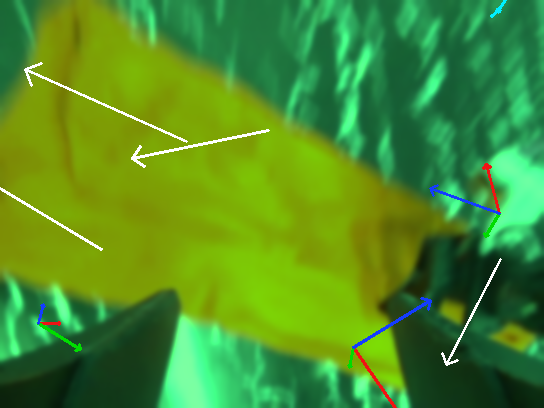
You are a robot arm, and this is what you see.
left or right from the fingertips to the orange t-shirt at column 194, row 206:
left
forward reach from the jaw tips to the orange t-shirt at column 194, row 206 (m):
0.17
